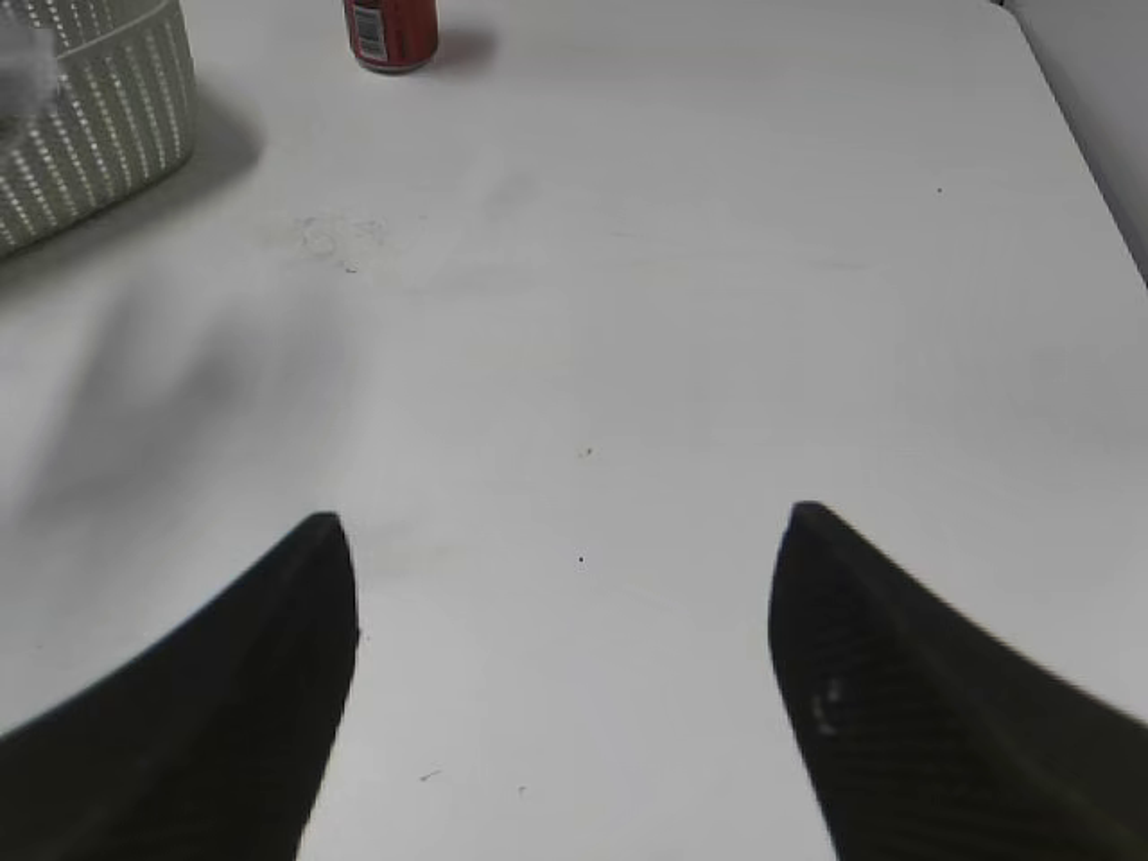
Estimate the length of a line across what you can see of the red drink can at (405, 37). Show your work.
Real span ≈ 5.5 cm
Edges: (348, 37), (438, 37)
Span in the image = 438 - 348 = 90 px
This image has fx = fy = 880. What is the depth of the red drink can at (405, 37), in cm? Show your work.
Depth = focal length * real span / span in the image = 880 * 5.5 / 90 = 53.8 cm
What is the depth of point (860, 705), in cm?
9.3
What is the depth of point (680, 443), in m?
0.392
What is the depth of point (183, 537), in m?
0.357
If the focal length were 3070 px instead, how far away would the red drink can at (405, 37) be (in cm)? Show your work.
Depth = focal length * real span / span in the image = 3070 * 5.5 / 90 = 187.6 cm
